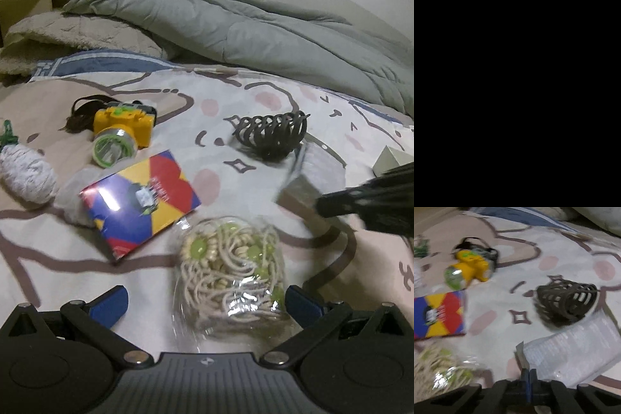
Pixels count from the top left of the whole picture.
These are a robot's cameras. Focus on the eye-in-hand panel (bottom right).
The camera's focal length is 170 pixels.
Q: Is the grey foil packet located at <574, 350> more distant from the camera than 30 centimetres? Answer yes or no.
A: No
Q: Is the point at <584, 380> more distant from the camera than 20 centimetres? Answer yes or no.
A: No
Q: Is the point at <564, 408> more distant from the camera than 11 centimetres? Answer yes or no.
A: No
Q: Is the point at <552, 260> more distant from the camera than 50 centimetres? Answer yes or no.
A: No
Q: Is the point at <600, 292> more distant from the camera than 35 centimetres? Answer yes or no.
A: No
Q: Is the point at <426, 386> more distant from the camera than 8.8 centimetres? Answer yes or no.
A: Yes
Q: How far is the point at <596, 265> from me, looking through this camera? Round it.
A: ~29 centimetres
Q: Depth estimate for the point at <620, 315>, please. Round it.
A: ~22 centimetres
